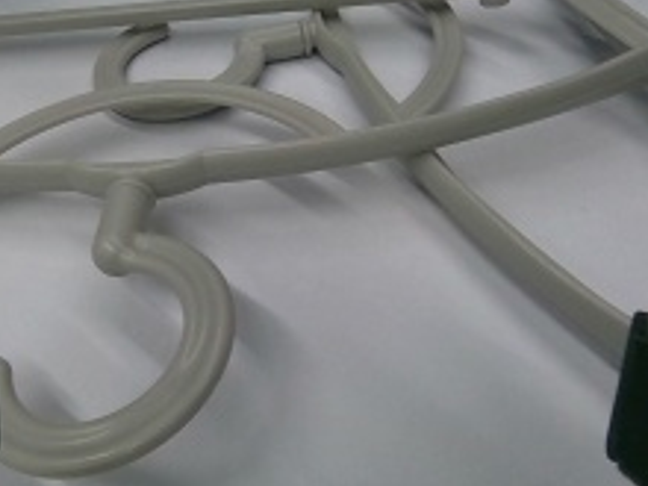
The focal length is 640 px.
the surface at (328,175)/the surface at (346,16) farther from lens	the surface at (346,16)
the surface at (319,128)/the surface at (602,57) farther from lens	the surface at (602,57)
camera-to-surface at (45,51) distance	25.2 cm
the surface at (104,189) distance from viewpoint	18.8 cm
3D distance between the surface at (33,216) and the surface at (602,57)	20.8 cm
camera depth of the surface at (33,216)	19.4 cm
the surface at (346,16) / the surface at (104,189) distance	13.1 cm
real distance the surface at (328,175) to the surface at (45,51)	13.5 cm
